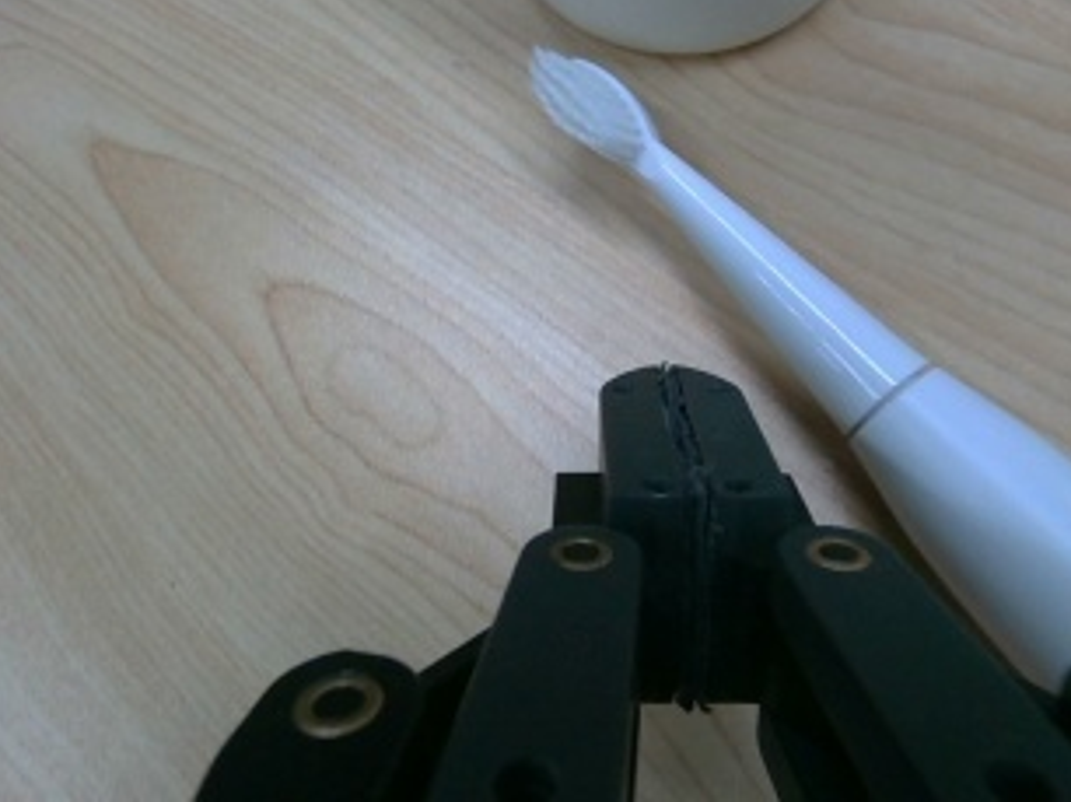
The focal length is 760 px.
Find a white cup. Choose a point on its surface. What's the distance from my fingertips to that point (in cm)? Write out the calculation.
Where the fingertips would meet: at (661, 425), depth ≈ 11.2 cm
White cup: at (659, 5), depth ≈ 13.8 cm
Forward = object depth - fingertip depth = 13.8 - 11.2 = 2.6 cm
Right of the fingertips ≈ 0.2 cm
Down from the fingertips ≈ -7.5 cm
Straight-line distance = √(forward² + right² + down²) = √(2.6² + 0.2² + (-7.5)²) = 7.9 cm
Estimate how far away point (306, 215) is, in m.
0.145
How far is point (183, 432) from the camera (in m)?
0.130
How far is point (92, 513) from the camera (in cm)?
12.6
